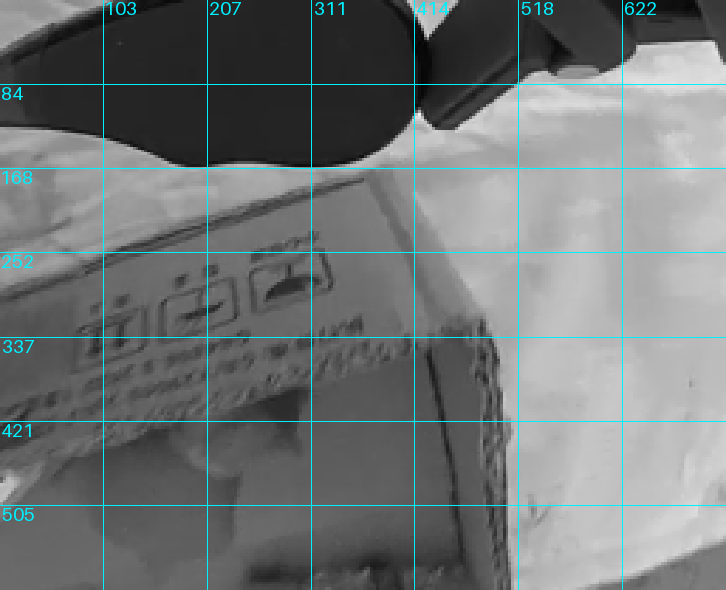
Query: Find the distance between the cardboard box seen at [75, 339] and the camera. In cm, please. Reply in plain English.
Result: It's roughly 19.7 centimeters from the lens.
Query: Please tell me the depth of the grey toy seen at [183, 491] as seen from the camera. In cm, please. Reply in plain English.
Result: 21.7 centimeters or so.
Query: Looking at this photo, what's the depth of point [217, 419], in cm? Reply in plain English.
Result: The camera is 20.6 centimeters from point [217, 419].
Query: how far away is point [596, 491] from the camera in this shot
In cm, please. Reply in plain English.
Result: It's 33.5 centimeters away.
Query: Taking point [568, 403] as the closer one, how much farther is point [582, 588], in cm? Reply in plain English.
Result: Just about 9.2 centimeters.
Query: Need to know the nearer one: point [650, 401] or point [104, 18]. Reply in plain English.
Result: Point [104, 18] is closest.
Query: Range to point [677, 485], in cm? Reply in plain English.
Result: Depth: 34.5 centimeters.
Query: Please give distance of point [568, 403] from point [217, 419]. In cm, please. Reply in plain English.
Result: 15.1 centimeters or so.
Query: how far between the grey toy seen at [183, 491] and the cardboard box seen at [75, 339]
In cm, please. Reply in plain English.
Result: ~5.4 centimeters
